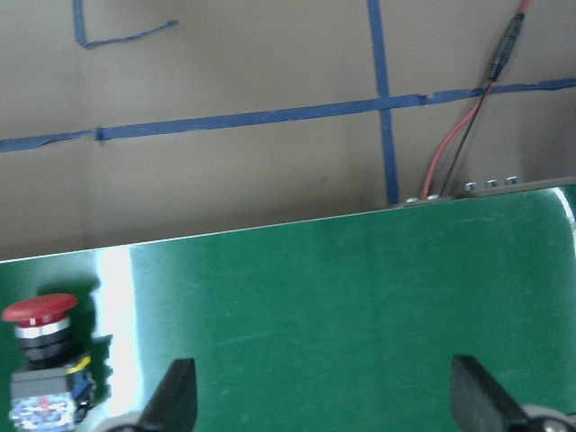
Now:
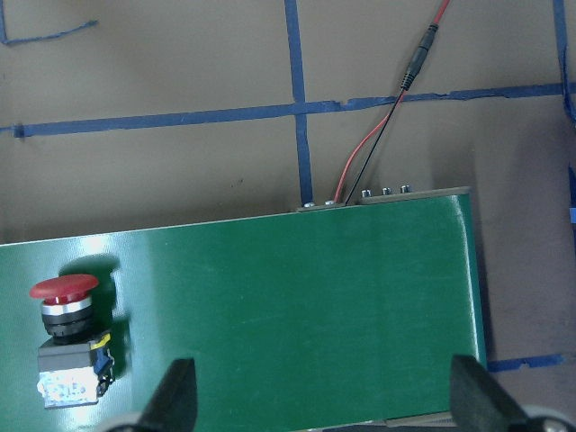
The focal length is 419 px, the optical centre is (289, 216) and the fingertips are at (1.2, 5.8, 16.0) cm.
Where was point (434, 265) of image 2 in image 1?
[536, 264]
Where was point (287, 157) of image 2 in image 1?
[372, 154]
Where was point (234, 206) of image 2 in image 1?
[317, 205]
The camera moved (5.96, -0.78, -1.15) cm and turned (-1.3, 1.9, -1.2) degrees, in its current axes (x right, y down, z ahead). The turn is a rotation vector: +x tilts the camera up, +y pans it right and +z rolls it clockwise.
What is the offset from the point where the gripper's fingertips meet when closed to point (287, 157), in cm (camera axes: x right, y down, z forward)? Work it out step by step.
Match in image 1: (372, 154)
Lens distortion: small
Corrected for the turn = (372, 154) rotated by (1.3, -1.9, 1.2) degrees = (359, 146)
Parallax in x = 359 - 287 = 72 px
Pixels from centre = 359 - 289 = 70 px
Depth = (focal length * move right - pixels from centre * move ahead) / parallax = (419 * 5.96 - 70 * (-1.15)) / 72 = (2497.24 - (-80.5)) / 72 = 2577.74 / 72 = 35.8 cm
Right of the camera = (x - centre x) * depth / focal length = (287 - 289) * 35.8 / 419 = -0.2 cm
Down from the camera = (y - centre y) * depth / focal length = (157 - 216) * 35.8 / 419 = -5.0 cm
From the fingertips = (right, down, depth) - fingertips = (-0.2, -5.0, 35.8) - (1.2, 5.8, 16.0) = (-1.4, -10.8, 19.8) cm
Between the fingers? no
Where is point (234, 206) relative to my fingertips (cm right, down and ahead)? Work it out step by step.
Match in image 1: (317, 205)
Lens distortion: small
Corrected for the turn = (317, 205) rotated by (1.3, -1.9, 1.2) degrees = (303, 196)
Parallax in x = 303 - 234 = 69 px
Pixels from centre = 303 - 289 = 14 px
Depth = (focal length * move right - pixels from centre * move ahead) / parallax = (419 * 5.96 - 14 * (-1.15)) / 69 = (2497.24 - (-16.1)) / 69 = 2513.34 / 69 = 36.4 cm
Right of the camera = (x - centre x) * depth / focal length = (234 - 289) * 36.4 / 419 = -4.8 cm
Down from the camera = (y - centre y) * depth / focal length = (206 - 216) * 36.4 / 419 = -0.9 cm
From the fingertips = (right, down, depth) - fingertips = (-4.8, -0.9, 36.4) - (1.2, 5.8, 16.0) = (-6.0, -6.7, 20.4) cm
Between the fingers? no
